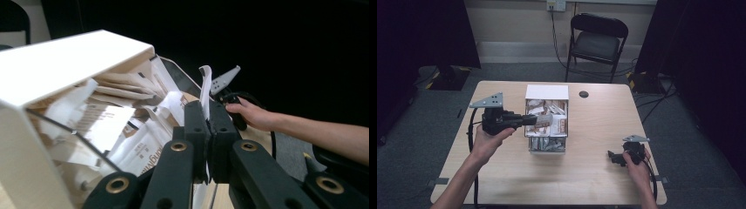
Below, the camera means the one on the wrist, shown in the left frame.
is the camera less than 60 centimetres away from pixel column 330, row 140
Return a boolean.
true

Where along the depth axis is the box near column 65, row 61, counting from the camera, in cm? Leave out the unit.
13.8

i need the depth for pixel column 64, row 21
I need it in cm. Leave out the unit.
122.3

